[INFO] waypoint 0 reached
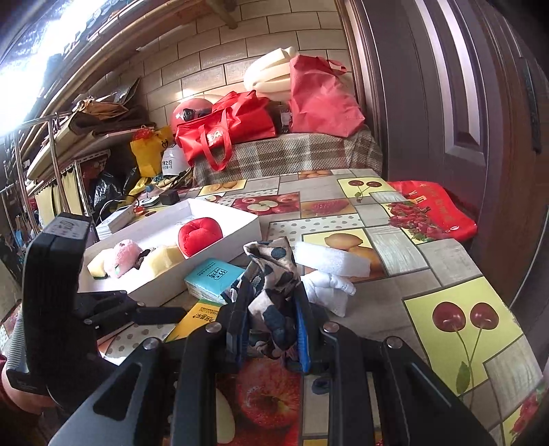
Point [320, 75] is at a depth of fifty-nine centimetres.
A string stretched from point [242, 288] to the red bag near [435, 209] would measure sixty-five centimetres.
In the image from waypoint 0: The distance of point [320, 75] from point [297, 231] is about sixty-two centimetres.
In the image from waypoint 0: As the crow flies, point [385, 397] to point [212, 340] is seven centimetres.
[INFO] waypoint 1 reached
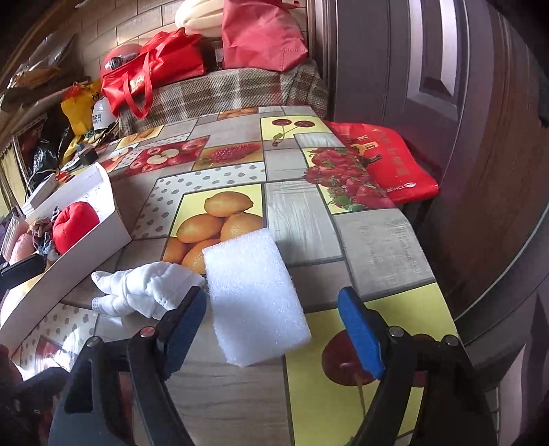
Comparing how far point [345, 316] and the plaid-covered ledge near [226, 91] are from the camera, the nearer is point [345, 316].
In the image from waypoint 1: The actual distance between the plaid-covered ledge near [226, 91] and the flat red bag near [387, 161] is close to fifty-one centimetres.
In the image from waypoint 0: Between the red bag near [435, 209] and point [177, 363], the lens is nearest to point [177, 363].
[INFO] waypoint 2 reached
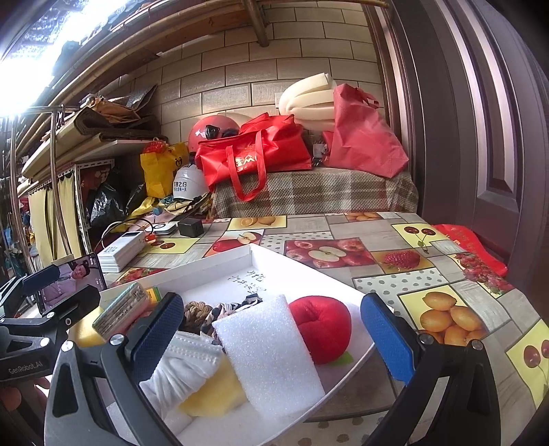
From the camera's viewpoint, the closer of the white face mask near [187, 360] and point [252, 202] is the white face mask near [187, 360].
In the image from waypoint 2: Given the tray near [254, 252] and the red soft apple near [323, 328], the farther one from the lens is the tray.
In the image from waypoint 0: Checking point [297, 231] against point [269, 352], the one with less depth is point [269, 352].
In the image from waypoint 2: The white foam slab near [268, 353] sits twelve centimetres from the camera.
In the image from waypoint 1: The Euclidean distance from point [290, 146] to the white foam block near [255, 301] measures twenty-six centimetres.
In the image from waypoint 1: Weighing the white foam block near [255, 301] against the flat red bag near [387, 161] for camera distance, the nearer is the white foam block.
